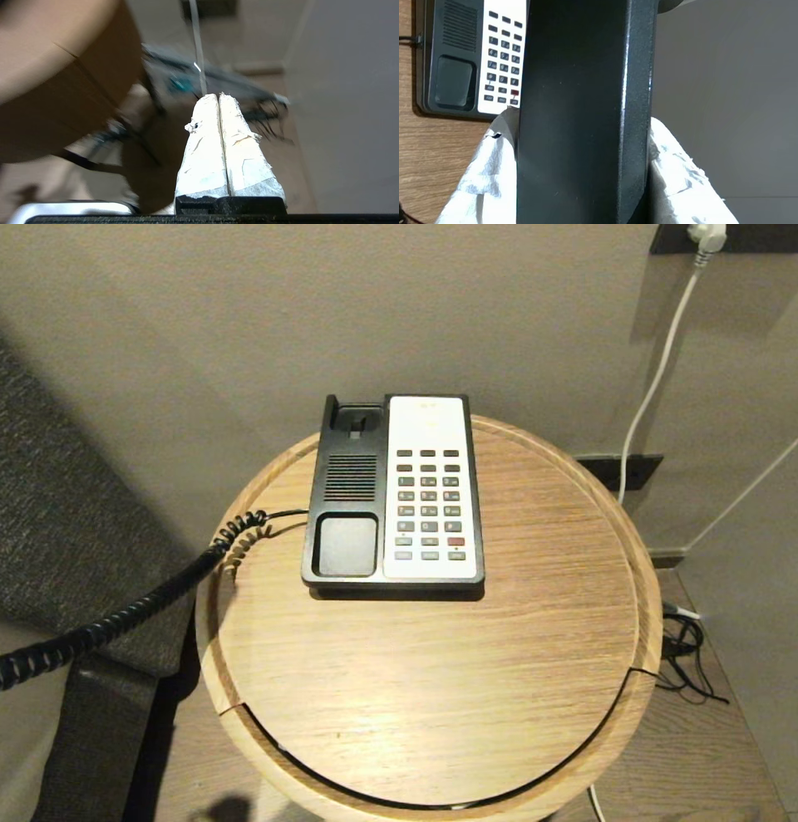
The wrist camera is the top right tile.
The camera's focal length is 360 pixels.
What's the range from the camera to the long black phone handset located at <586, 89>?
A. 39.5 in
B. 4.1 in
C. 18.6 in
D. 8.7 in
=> B
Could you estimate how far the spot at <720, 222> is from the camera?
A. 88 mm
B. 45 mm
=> A
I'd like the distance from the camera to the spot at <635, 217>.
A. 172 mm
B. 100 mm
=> B
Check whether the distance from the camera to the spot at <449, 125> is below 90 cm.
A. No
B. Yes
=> B
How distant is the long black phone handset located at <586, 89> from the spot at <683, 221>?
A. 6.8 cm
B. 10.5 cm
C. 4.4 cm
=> C
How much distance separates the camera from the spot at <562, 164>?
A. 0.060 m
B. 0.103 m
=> B
